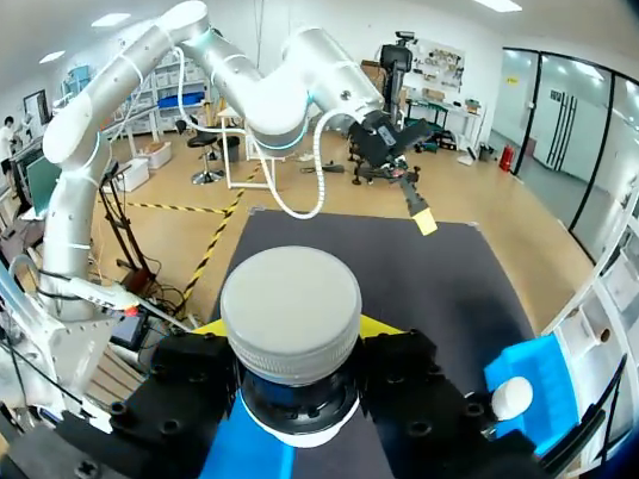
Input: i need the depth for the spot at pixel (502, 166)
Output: 3.30 m
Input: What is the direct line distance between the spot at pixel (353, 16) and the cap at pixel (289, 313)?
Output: 4.41 m
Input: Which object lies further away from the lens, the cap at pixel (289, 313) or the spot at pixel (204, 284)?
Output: the spot at pixel (204, 284)
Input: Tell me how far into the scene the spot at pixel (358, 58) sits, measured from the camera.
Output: 3.20 m
